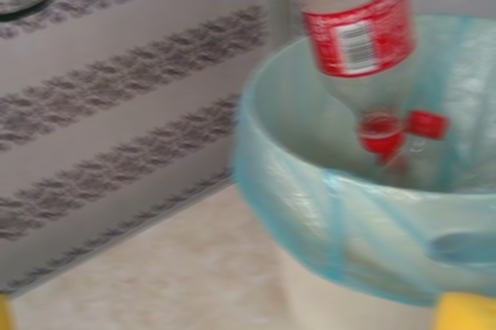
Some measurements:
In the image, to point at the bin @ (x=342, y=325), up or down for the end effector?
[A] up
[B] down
B
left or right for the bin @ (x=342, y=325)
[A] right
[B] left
A
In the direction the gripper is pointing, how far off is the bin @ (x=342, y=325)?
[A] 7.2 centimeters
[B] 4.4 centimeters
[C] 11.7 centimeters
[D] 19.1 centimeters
D
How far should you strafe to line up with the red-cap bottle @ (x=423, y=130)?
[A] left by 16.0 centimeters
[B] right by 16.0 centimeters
B
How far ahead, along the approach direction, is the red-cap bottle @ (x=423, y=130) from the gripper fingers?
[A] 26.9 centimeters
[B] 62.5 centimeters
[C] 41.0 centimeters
A
